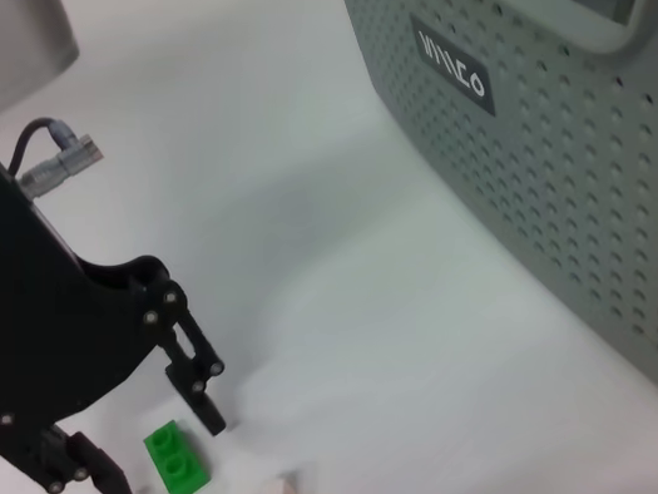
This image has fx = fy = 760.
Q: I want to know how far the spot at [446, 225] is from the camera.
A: 37.0 cm
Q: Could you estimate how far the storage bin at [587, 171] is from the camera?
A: 23.1 cm
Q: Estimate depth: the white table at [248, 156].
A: 45.1 cm
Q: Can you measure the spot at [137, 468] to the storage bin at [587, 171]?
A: 22.8 cm
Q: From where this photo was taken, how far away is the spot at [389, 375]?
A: 32.7 cm
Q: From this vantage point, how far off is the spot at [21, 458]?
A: 27.0 cm
